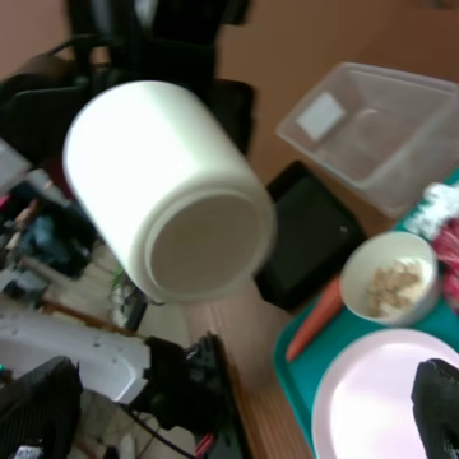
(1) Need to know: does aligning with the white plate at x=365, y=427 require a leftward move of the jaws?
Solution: no
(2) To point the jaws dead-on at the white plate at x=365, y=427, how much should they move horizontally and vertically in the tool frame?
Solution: right: 0.127 m; down: 0.310 m
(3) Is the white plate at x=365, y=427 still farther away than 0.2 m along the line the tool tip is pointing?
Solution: yes
